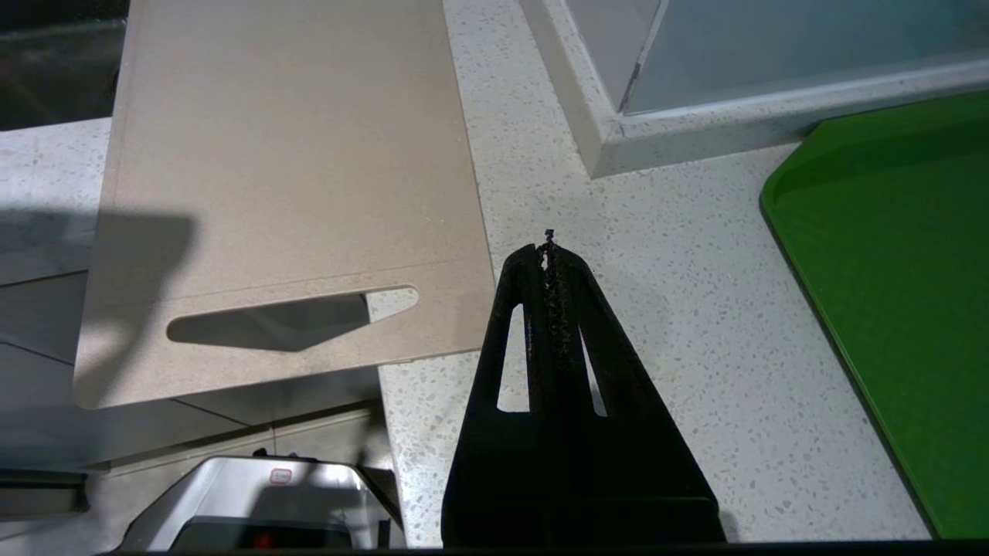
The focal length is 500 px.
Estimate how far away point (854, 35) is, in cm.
30.7
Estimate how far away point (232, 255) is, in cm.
31.1
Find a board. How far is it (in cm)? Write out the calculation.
Pixel: (285, 170)
Opposite edges: (100, 204), (480, 204)
Size in the image = 480 − 100 = 380 px
True size ≈ 25.1 cm
Distance from the camera = focal length × true size / size in the image = 500 × 25.1 / 380 = 33.0 cm
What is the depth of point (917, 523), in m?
0.263
